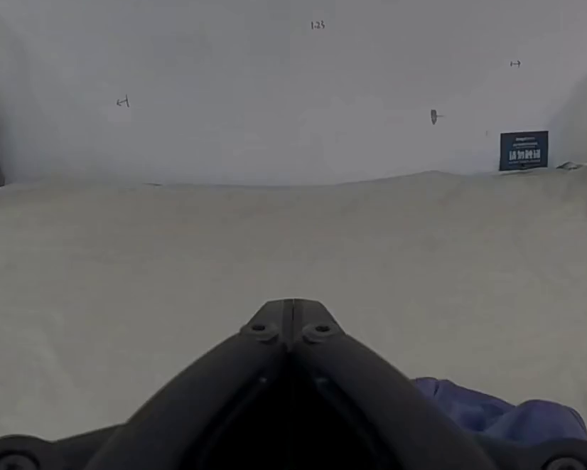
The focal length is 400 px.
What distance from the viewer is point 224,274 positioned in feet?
2.21

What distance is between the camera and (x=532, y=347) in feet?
1.48

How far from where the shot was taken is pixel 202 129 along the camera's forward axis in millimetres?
1188

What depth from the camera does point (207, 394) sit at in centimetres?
7.7

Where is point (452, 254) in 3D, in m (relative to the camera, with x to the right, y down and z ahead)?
(0.280, 0.044, 0.689)

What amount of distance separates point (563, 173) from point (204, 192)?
1.05 meters

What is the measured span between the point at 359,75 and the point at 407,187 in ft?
1.16

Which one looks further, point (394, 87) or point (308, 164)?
point (308, 164)

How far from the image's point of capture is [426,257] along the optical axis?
68.9cm

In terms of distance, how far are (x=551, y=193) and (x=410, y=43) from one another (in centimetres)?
57.7

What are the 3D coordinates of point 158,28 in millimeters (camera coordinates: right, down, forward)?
(-423, -614, 1068)

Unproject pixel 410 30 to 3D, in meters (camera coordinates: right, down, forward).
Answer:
(0.344, -0.571, 1.016)

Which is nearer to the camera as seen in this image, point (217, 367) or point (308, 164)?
point (217, 367)

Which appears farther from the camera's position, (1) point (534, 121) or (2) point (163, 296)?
(1) point (534, 121)

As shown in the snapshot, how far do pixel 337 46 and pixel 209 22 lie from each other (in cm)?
38.9

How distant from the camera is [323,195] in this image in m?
1.04

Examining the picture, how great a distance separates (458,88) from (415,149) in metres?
0.23

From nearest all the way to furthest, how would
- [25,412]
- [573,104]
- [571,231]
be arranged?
[25,412] → [571,231] → [573,104]

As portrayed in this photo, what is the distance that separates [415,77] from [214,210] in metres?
0.68

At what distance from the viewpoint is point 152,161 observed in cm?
124.6

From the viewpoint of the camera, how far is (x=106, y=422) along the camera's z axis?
15.25 inches

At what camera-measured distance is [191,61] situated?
1105 millimetres

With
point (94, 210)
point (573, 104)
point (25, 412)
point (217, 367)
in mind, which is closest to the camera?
point (217, 367)
